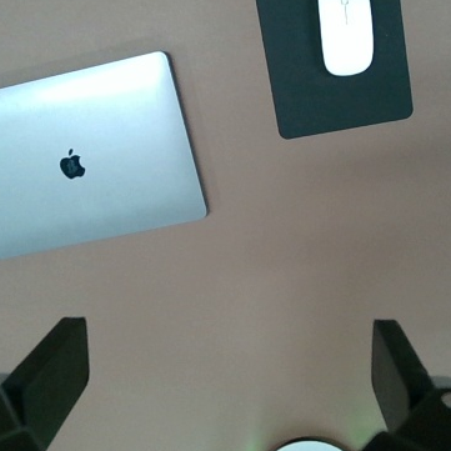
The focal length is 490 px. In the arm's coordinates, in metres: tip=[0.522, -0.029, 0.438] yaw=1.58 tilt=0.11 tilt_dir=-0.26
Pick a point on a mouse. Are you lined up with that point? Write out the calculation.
Mouse: pixel (345, 24)
Going straight down, the gripper lands at: (262, 142)
Gap right in the picture ~ 0.096 m
Gap up in the picture ~ 0.138 m
Picture right, in the arm's axes = (cos(yaw), sin(yaw)) = (cos(1.58), sin(1.58)) = (-0.009, 1.000)
Picture up, in the arm's axes = (-sin(yaw), cos(yaw)) = (-1.000, -0.009)
Move = gap right * picture right + gap up * picture up = 0.096 * (-0.009, 1.000) + 0.138 * (-1.000, -0.009) = (-0.139, 0.095) m
New position = tip + move = (0.522, -0.029) + (-0.139, 0.095) = (0.383, 0.066) m
Length of the move = sqrt((-0.139)**2 + 0.095**2) = 0.168 m
Lined up (within 0.02 m)? 0.168 >= 0.02, so no
